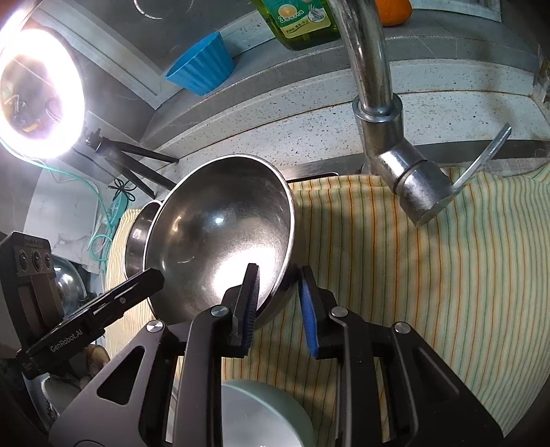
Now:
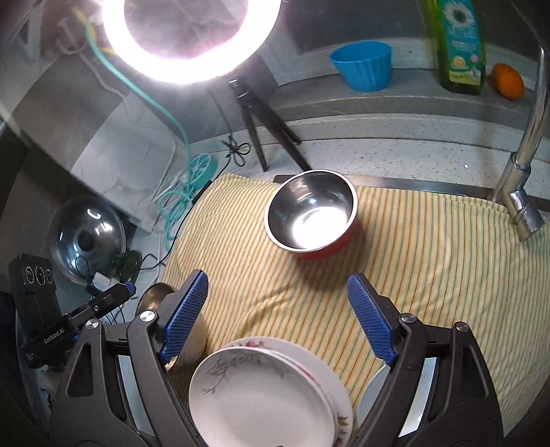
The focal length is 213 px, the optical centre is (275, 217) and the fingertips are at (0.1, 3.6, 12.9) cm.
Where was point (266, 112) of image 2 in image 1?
[121, 155]
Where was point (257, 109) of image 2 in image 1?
[113, 155]
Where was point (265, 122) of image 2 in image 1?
[125, 164]
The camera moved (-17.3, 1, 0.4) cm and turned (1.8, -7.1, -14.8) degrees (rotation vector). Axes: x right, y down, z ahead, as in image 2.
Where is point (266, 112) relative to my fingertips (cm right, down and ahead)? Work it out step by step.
Match in image 1: (121, 155)
Lens distortion: too large to triangulate
Depth by eye ≈ 30.2 cm
Right of the camera ≈ -1.4 cm
Down from the camera ≈ -16.2 cm
Offset = (right, down, depth) − fingertips = (-1.4, -16.2, 30.2) − (0.1, 3.6, 12.9) = (-1.5, -19.8, 17.3) cm
Between the fingers? no
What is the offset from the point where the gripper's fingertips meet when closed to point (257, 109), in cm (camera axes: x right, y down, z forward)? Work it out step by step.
Match in image 1: (113, 155)
Lens distortion: too large to triangulate
Depth by eye ≈ 29.4 cm
Right of the camera ≈ -2.8 cm
Down from the camera ≈ -16.5 cm
Offset = (right, down, depth) − fingertips = (-2.8, -16.5, 29.4) − (0.1, 3.6, 12.9) = (-2.9, -20.1, 16.5) cm
Between the fingers? no
